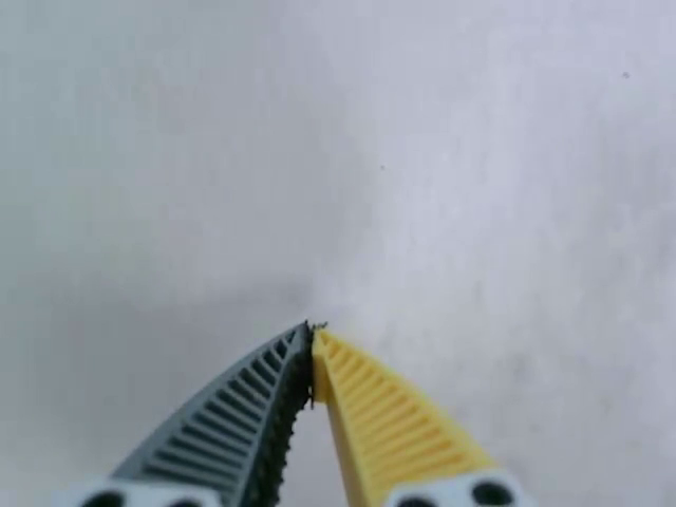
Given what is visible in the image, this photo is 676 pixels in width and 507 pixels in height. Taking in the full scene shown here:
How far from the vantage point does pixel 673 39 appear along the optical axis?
0.444 feet

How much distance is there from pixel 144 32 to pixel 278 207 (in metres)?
0.064

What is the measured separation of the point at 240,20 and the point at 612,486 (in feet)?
0.575

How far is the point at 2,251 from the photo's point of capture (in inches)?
5.63

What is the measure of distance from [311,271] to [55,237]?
0.252ft

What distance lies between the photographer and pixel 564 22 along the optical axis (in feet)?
0.446

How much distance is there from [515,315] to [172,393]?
10.5 cm

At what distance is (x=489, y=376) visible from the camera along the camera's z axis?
0.463 ft

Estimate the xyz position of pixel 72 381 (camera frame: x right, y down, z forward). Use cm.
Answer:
(-8.0, 3.8, 14.4)

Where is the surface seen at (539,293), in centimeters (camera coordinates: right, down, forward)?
(5.8, 1.1, 14.0)

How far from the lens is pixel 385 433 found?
0.305 feet

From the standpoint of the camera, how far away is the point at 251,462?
0.082 meters

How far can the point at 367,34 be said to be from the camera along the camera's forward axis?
0.137 m

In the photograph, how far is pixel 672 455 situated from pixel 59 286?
7.45 inches

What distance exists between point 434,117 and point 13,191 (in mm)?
126

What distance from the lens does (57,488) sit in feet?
0.480

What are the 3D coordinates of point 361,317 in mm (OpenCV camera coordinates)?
(7, 18, 141)

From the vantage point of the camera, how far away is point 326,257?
0.141m
